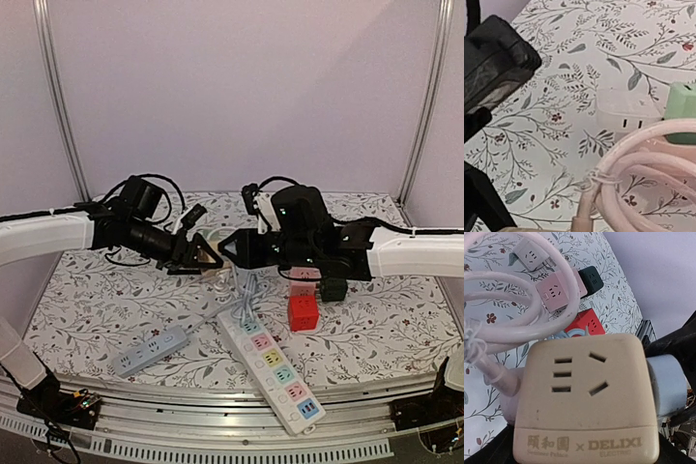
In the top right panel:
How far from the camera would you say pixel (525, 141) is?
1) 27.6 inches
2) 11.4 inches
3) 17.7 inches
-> 3) 17.7 inches
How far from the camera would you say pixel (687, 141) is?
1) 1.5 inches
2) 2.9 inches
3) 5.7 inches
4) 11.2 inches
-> 4) 11.2 inches
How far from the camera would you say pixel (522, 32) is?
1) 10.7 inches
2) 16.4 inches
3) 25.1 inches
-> 3) 25.1 inches
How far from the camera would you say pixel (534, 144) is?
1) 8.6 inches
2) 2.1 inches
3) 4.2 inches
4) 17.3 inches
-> 4) 17.3 inches
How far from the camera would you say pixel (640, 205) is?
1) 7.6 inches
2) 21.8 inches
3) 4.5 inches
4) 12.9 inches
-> 4) 12.9 inches
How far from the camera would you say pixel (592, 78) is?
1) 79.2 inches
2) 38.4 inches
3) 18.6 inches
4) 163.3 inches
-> 3) 18.6 inches
